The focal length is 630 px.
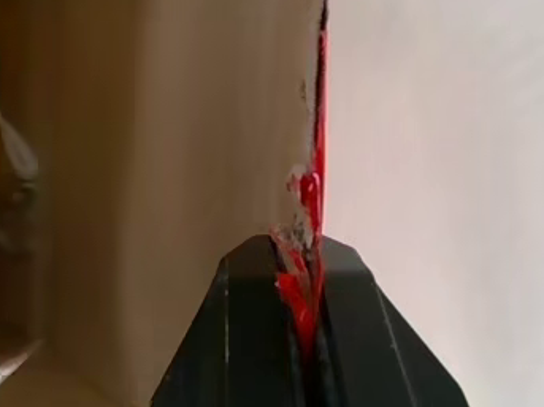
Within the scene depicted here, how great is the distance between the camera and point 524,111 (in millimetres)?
182

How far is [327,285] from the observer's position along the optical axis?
74mm

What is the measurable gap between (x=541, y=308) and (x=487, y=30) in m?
0.08

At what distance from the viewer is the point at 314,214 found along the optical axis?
8.5 centimetres

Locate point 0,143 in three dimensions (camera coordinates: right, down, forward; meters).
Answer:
(-0.083, -0.018, 0.187)

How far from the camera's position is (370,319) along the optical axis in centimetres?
7.1

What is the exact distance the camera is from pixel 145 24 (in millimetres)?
160

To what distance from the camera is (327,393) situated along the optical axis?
6.3 centimetres

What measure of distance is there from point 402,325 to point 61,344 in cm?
13.5

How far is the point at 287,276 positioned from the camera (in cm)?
7.5

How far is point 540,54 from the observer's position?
17.9cm

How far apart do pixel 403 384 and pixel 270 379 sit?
0.01 meters

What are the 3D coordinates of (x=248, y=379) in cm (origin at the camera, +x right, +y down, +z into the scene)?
(-0.2, 1.7, 6.2)

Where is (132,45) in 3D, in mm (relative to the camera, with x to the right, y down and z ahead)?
(-37, -42, 163)

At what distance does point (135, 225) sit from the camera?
164 millimetres
